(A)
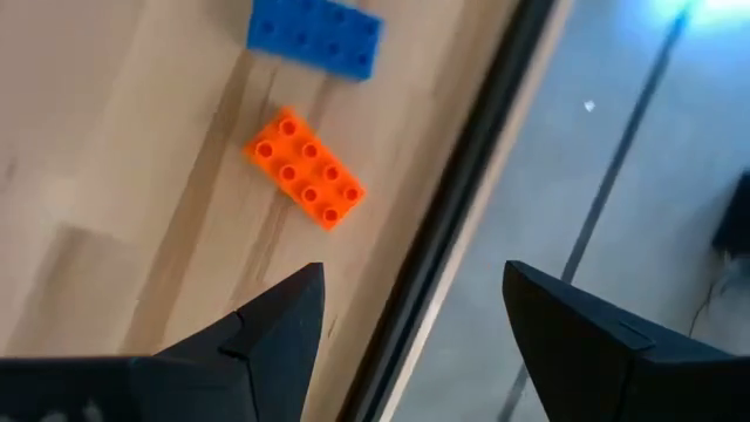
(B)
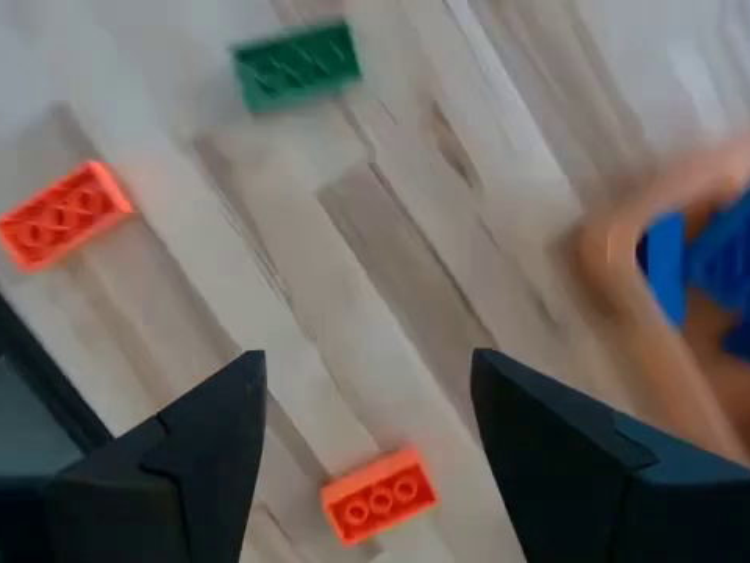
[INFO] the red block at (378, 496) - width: 37 millimeters
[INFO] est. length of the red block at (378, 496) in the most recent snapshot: 66 millimeters
